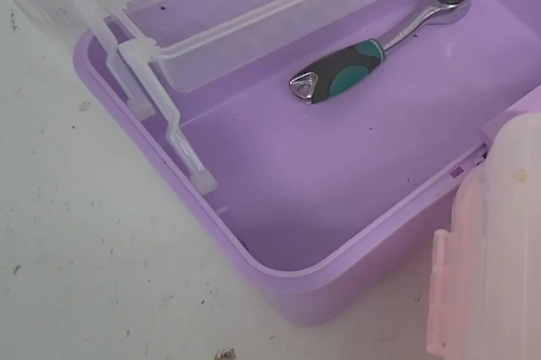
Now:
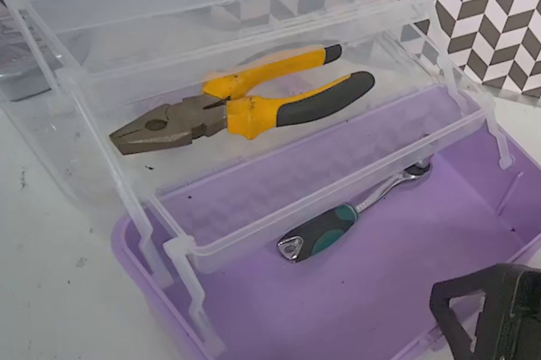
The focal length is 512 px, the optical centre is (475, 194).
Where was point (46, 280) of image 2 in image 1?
[48, 126]
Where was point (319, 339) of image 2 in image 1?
[352, 185]
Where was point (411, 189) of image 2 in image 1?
[447, 25]
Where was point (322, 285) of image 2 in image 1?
[352, 128]
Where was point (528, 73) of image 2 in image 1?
out of view
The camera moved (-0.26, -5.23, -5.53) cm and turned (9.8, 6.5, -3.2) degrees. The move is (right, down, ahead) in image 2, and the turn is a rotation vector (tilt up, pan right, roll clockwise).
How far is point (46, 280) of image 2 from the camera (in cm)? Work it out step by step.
Match in image 1: (48, 126)
Lens distortion: small
Without the rotation = (48, 126) rotated by (-9.8, -6.5, 3.2) degrees = (-52, 184)
Disparity in x = -52 - 46 = -98 px
Pixels from centre = -52 - 475 = -527 px
Depth = (focal length * move right - pixels from centre * move ahead) / disparity = (512 * (-0.26) - (-527) * (-5.53)) / (-98) = (-133.12 - 2914.31) / (-98) = -3047.43 / (-98) = 31.1 cm
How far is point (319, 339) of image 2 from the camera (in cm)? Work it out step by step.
Match in image 1: (352, 185)
Lens distortion: small, but non-square pixels can throw off triangulation
Depth by eye ≈ 35.2 cm
